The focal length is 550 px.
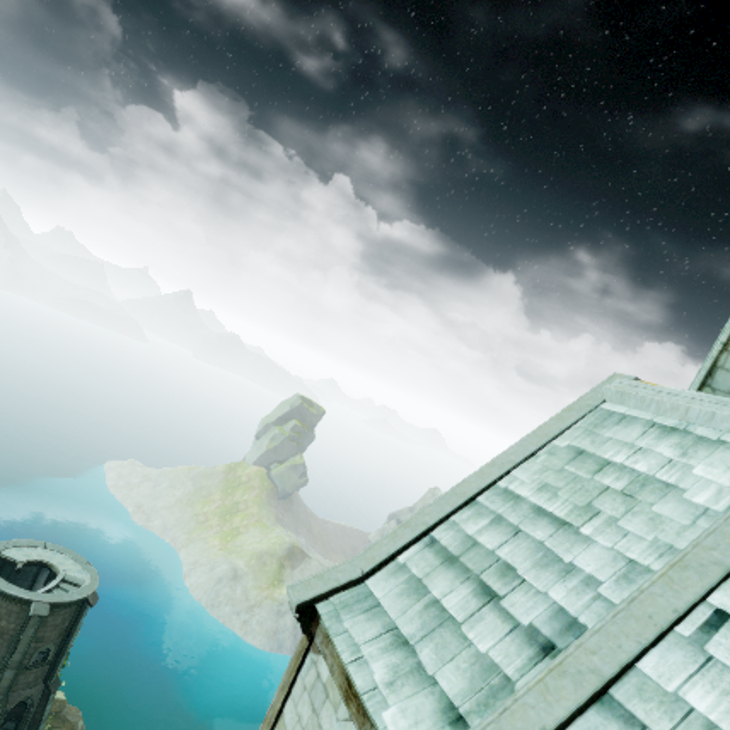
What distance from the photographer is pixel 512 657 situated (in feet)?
22.1

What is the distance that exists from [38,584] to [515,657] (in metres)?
38.3

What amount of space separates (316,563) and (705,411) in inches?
2982

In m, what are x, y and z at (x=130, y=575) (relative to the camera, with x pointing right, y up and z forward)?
(-31.87, -28.54, 73.68)

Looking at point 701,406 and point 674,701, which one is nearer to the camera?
point 674,701

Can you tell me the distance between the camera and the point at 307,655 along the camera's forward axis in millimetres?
9182

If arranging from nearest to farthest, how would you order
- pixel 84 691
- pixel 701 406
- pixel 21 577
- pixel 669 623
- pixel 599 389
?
pixel 669 623 → pixel 701 406 → pixel 599 389 → pixel 21 577 → pixel 84 691

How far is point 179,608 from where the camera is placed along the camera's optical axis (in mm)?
67259

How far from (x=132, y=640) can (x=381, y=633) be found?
65.9m

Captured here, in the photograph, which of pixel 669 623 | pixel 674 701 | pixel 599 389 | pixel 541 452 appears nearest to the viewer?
pixel 674 701

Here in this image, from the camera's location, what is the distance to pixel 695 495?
7.65 m

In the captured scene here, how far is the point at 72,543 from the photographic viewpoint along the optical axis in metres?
75.3

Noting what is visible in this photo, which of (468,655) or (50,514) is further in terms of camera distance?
(50,514)

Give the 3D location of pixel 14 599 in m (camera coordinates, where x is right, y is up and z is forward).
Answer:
(-19.07, -12.74, 29.42)

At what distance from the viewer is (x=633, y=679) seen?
231 inches

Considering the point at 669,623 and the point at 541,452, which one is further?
the point at 541,452

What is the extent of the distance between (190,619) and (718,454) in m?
69.5

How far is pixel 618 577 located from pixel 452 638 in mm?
2284

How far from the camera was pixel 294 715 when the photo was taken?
8.80 m

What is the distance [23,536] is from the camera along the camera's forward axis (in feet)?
240

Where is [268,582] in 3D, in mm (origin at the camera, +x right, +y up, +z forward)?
(-12663, -28315, 71195)

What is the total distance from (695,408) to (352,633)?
21.3 feet

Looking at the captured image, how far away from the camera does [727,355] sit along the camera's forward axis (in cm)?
1034
